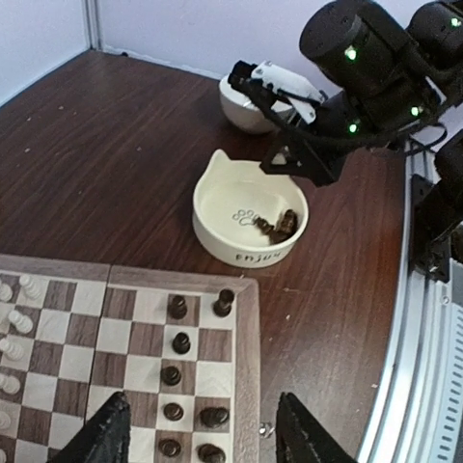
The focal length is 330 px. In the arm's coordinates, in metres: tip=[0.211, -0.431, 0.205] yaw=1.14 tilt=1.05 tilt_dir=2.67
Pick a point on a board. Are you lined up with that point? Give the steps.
Board: pixel (98, 341)
Spot straight below the gripper: (190, 430)
Error right in the image ≈ -0.080 m
Error up in the image ≈ 0.071 m
Image right, in the arm's axes = (cos(yaw), sin(yaw)) = (cos(1.14), sin(1.14)) = (0.418, 0.909)
Image up, in the arm's axes = (-sin(yaw), cos(yaw)) = (-0.909, 0.418)
Move = error right * image right + error up * image up = -0.080 * (0.418, 0.909) + 0.071 * (-0.909, 0.418) = (-0.098, -0.043) m
New position = tip + move = (0.211, -0.431) + (-0.098, -0.043) = (0.113, -0.474) m
Distance to move = sqrt((-0.098)^2 + (-0.043)^2) = 0.107 m
Lined up (within 0.02 m)? 0.107 >= 0.02, so no
